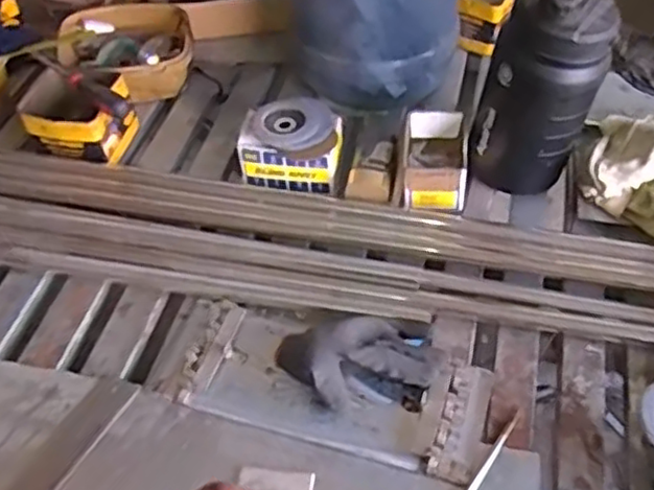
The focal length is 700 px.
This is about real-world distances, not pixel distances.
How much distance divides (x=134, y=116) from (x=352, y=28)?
1.159ft

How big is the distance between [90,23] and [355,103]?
0.42 meters

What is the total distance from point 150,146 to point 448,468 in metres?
0.65

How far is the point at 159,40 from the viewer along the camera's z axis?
3.554 ft

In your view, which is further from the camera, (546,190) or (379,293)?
(546,190)

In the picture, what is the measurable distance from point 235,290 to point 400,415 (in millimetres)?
258

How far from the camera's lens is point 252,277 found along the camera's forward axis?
0.89m

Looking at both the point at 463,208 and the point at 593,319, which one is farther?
the point at 463,208

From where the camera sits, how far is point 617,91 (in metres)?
1.07

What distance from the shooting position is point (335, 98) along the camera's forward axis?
43.26 inches

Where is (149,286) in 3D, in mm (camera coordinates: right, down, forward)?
(-215, 51, 888)

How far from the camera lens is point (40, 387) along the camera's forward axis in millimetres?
807

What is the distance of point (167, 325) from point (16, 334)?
17.2 centimetres

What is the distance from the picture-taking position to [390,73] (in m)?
1.01

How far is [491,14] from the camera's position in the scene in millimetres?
1101

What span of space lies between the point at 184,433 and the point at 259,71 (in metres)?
0.60

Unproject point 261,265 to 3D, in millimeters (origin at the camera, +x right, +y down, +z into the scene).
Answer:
(-80, 26, 896)

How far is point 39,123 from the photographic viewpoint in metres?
0.97

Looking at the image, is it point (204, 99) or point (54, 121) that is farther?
point (204, 99)

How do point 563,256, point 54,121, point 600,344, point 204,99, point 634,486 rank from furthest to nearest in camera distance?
point 204,99 → point 54,121 → point 563,256 → point 600,344 → point 634,486

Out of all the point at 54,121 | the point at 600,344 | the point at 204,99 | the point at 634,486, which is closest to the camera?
the point at 634,486

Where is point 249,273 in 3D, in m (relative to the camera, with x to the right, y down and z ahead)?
(-0.095, 0.035, 0.892)

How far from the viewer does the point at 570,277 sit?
85.9 cm
